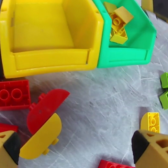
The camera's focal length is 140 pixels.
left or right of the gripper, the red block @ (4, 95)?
Looks like left.
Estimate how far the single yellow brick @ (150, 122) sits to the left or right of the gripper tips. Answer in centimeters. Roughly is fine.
Should be 12 cm right.
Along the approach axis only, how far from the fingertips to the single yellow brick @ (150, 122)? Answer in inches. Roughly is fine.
Around 3 in forward.
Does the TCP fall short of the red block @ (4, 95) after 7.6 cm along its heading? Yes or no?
no
